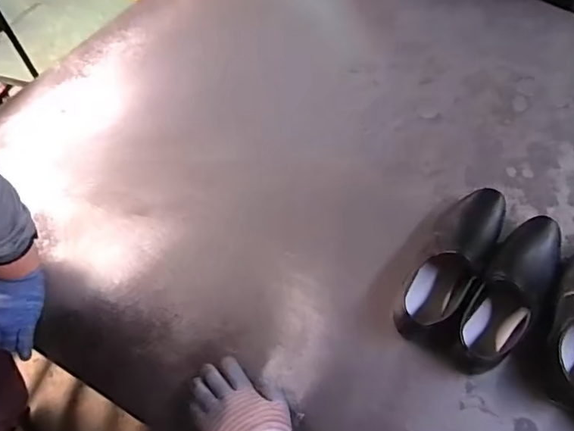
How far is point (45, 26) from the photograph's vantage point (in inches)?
82.63

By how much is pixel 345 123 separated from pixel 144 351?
533 millimetres

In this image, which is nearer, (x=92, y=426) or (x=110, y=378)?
(x=110, y=378)

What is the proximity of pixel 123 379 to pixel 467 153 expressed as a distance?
68.2 centimetres

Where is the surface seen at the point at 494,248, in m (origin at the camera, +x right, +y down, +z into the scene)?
(0.326, 0.051, 0.726)

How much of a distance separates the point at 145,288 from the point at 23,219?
0.191 meters

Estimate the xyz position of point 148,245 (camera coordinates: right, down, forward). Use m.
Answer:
(-0.219, 0.048, 0.798)

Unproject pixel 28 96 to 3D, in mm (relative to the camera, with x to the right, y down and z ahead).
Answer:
(-477, -220, 951)

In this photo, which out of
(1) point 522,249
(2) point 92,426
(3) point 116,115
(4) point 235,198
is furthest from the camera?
(2) point 92,426

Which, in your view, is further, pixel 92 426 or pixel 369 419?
pixel 92 426

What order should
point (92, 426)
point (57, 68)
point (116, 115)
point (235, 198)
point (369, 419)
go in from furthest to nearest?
point (92, 426)
point (57, 68)
point (116, 115)
point (235, 198)
point (369, 419)

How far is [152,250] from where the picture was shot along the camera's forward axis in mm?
794

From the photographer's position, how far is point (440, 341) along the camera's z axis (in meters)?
0.669

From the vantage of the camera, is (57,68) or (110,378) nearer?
(110,378)

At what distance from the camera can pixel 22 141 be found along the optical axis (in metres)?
0.890

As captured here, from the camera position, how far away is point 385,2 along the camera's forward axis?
3.742ft

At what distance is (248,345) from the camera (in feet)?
2.370

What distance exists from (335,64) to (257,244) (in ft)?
1.459

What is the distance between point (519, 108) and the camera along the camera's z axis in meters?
0.907

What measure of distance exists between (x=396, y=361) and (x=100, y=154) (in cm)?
60.7

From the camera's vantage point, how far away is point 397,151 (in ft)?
2.908

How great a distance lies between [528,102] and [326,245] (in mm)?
507

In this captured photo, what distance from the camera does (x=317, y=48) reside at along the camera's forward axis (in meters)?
1.054
